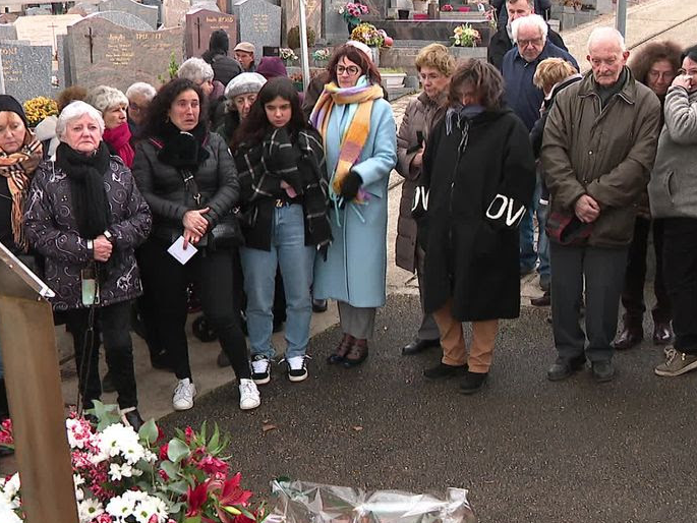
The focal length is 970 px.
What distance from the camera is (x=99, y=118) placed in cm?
472

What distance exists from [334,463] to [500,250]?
4.75ft

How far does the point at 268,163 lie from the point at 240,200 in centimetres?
27

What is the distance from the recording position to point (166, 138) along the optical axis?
515 cm

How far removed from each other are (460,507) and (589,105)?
3087mm

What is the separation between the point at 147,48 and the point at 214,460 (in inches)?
406

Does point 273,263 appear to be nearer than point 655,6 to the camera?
Yes

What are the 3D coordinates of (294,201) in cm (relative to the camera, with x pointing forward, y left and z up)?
(555, 31, 34)

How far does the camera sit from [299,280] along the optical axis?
5.68 metres

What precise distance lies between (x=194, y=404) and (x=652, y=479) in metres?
2.48

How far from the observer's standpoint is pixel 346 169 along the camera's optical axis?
5.55 meters

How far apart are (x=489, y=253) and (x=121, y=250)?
1.88 metres

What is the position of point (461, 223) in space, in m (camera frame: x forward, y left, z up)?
(5.14, -0.60, 0.20)

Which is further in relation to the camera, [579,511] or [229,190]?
[229,190]

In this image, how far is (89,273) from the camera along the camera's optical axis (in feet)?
15.5

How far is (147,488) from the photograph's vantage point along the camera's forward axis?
2.31 m

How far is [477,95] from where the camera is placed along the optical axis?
5.03 meters

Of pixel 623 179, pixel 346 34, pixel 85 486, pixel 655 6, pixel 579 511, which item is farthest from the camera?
pixel 655 6

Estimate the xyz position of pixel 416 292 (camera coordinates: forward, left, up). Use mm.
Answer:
(7108, -500, -227)

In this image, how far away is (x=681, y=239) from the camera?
5.19 m

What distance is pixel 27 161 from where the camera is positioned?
4.73 m

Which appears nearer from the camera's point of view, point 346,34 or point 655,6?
point 346,34

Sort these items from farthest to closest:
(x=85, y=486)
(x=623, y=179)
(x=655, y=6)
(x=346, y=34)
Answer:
1. (x=655, y=6)
2. (x=346, y=34)
3. (x=623, y=179)
4. (x=85, y=486)
